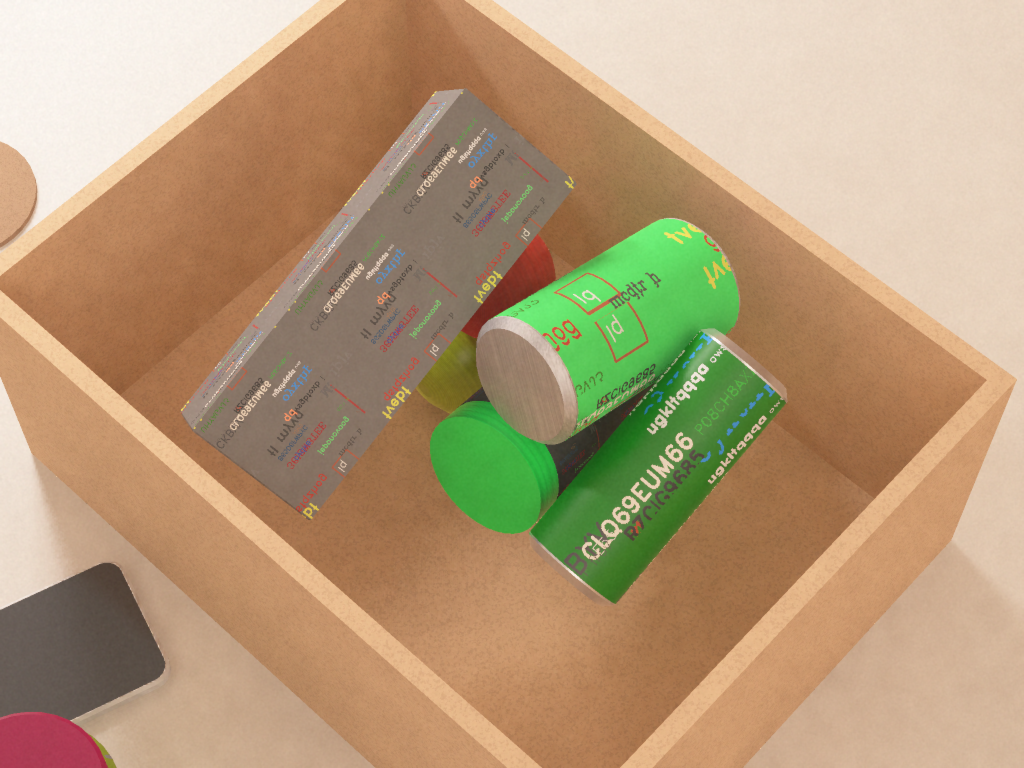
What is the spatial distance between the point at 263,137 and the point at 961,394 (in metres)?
0.39

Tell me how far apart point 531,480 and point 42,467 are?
303mm

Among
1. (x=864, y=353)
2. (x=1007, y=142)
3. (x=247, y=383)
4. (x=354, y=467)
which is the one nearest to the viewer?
(x=247, y=383)

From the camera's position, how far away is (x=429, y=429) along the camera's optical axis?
1.17 meters

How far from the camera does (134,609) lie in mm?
1105

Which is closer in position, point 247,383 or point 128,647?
point 247,383

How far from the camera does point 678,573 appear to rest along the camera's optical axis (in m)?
1.12

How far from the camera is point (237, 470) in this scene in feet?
3.78

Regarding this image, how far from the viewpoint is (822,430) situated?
1.14 metres

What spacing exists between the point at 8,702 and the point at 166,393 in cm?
19.5

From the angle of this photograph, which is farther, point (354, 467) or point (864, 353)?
point (354, 467)

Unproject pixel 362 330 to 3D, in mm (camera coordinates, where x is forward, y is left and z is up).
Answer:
(992, 70, 25)

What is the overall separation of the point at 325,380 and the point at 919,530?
11.78 inches

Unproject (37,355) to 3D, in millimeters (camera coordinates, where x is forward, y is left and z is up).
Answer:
(1002, 224, 13)

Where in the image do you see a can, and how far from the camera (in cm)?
[658, 467], 97.8 cm

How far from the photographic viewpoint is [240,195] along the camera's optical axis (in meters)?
1.14

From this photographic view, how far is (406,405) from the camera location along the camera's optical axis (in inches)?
46.18

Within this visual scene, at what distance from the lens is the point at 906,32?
51.58 inches
